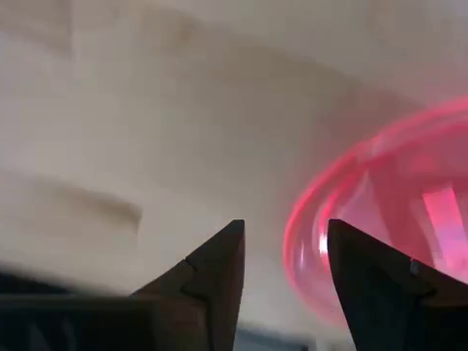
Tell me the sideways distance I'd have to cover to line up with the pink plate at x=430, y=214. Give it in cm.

7.2 cm to the right.

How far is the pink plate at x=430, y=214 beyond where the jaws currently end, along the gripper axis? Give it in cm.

3.6 cm.

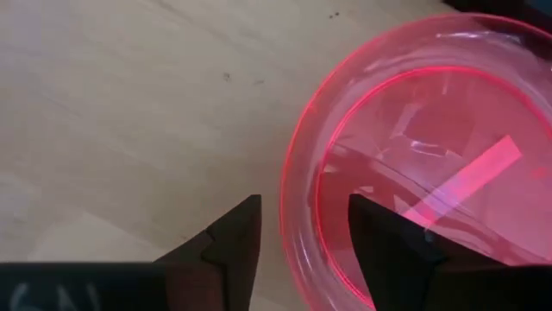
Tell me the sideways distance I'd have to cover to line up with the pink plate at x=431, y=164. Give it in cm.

5.5 cm to the right.

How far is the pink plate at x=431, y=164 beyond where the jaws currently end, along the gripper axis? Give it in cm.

1.4 cm.

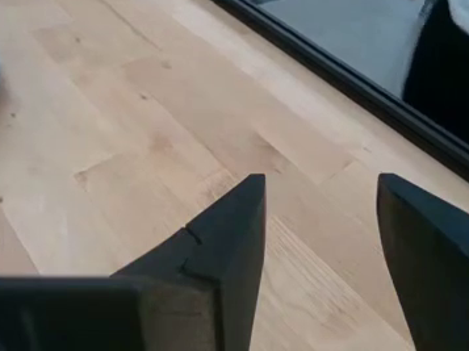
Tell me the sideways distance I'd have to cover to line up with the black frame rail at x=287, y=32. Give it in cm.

0.3 cm to the left.

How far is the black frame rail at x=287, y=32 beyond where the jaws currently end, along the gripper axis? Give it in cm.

37.9 cm.

